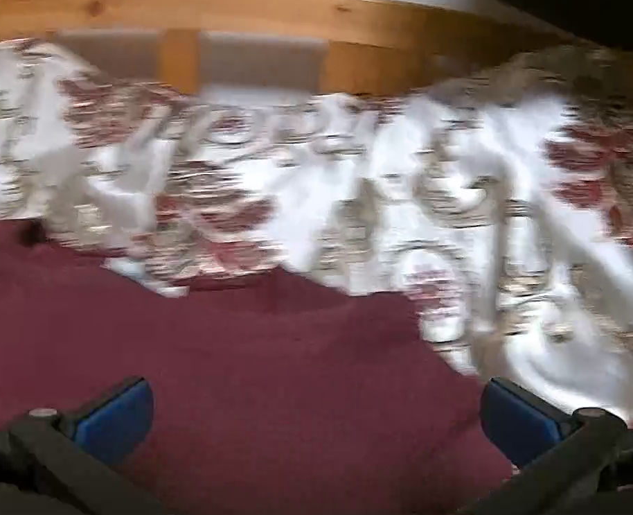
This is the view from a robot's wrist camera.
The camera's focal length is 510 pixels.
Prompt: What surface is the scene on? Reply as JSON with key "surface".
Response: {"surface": "white patterned fabric, like a bedspread"}

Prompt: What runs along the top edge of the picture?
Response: a wooden slatted frame

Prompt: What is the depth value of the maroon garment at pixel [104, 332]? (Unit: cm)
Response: 27.6 cm.

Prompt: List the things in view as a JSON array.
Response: ["maroon cloth or garment", "white fabric with red and beige floral pattern", "wooden slatted frame", "black gripper fingers with blue pads"]

